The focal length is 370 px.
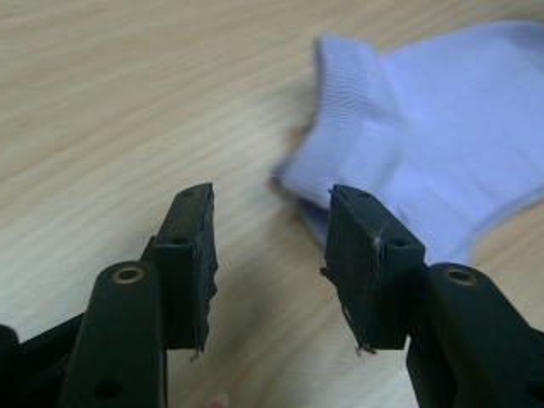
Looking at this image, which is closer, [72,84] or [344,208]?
[344,208]

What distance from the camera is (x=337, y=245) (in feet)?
0.32

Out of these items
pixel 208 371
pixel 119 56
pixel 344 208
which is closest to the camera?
pixel 344 208

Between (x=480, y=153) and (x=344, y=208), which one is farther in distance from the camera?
(x=480, y=153)

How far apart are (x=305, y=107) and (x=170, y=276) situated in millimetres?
120

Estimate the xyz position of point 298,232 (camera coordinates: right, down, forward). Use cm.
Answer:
(1.0, 1.1, 14.0)

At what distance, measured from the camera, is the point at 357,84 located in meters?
0.15

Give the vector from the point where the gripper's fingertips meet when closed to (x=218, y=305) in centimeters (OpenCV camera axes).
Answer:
(-1.8, 2.7, 0.8)

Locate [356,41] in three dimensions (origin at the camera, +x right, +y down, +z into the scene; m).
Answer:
(0.034, -0.067, 0.156)

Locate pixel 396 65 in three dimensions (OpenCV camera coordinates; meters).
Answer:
(0.060, -0.068, 0.186)

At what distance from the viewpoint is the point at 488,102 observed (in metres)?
0.19

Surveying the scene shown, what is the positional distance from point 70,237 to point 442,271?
0.11 meters

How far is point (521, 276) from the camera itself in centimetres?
15.2

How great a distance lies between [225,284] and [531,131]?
0.16 meters

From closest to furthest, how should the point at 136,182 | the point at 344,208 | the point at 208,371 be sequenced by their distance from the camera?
the point at 344,208 < the point at 208,371 < the point at 136,182

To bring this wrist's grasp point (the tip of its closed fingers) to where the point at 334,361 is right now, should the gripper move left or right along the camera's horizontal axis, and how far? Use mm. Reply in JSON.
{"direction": "right", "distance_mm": 20}

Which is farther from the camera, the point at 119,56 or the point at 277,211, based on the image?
the point at 119,56

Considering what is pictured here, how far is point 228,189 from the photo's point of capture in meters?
0.14

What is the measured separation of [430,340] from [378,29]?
0.621ft

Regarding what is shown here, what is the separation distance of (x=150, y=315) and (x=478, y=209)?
14.6cm

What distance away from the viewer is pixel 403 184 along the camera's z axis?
153mm

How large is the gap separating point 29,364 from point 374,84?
146 mm

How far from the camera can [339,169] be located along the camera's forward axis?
5.19 inches

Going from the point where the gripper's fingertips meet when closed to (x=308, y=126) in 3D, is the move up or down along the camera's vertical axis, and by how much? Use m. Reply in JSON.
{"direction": "up", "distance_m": 0.041}

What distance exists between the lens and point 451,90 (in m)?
0.19

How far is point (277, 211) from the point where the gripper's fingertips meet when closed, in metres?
0.03

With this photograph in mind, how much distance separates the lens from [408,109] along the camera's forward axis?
0.578 feet
